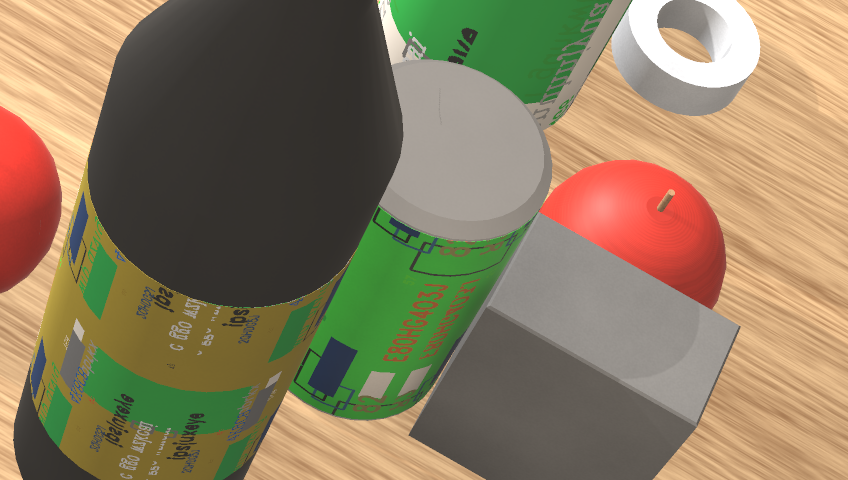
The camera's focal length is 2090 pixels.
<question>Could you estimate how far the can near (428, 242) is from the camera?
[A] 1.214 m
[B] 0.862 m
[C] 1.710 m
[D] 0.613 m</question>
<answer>[D]</answer>
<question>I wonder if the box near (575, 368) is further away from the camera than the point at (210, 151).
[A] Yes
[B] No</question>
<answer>[A]</answer>
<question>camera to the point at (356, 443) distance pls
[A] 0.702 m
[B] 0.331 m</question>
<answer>[A]</answer>
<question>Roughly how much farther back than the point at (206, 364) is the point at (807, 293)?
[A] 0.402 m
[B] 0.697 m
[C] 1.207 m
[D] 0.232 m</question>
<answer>[D]</answer>
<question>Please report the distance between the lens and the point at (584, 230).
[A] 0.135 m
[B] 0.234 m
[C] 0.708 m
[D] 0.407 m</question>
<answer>[C]</answer>
